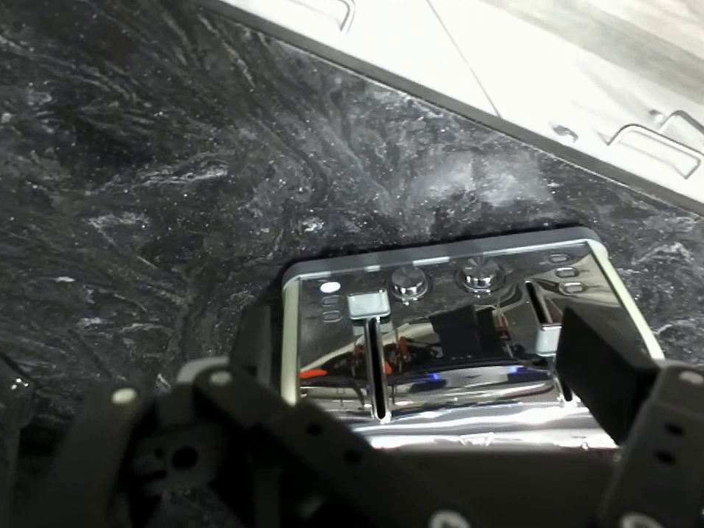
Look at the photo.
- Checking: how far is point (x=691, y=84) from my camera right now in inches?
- 16.0 inches.
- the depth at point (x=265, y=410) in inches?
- 3.9 inches.
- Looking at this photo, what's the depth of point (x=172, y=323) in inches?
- 20.8 inches.
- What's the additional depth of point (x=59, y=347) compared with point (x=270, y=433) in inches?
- 17.8 inches.
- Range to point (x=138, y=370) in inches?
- 22.4 inches.
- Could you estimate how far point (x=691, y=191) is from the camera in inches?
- 18.3 inches.
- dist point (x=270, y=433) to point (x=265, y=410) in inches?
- 0.4 inches.
